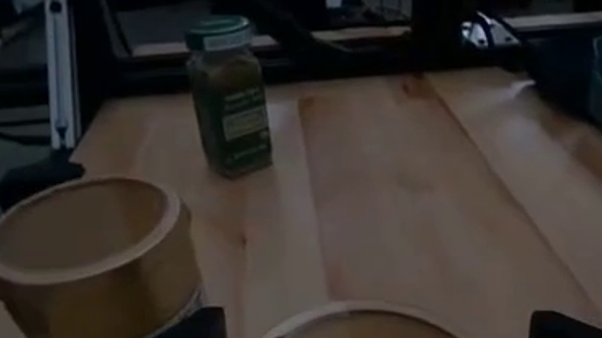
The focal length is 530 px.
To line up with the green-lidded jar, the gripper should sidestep left.
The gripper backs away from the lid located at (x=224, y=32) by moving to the right.
